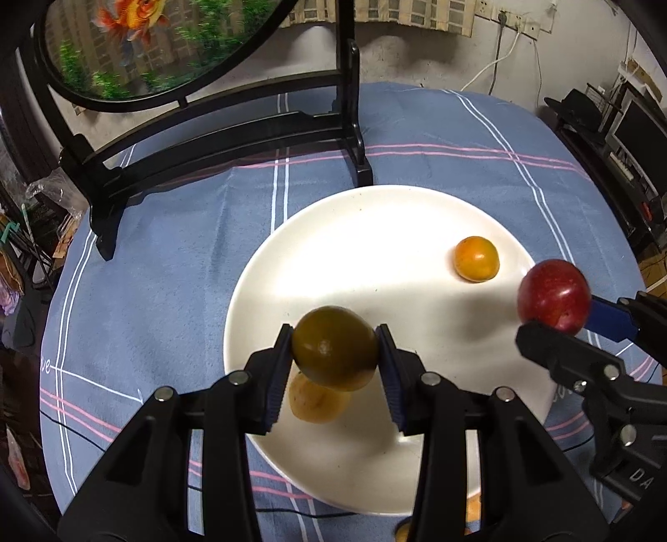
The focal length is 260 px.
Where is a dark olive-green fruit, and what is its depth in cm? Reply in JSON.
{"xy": [334, 347], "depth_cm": 9.7}
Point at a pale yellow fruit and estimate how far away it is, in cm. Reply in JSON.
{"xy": [313, 403], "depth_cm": 13.1}
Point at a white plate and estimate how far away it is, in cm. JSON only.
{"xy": [371, 251], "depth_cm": 21.1}
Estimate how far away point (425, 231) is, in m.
0.214
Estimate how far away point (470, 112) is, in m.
0.314
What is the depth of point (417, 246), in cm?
21.2
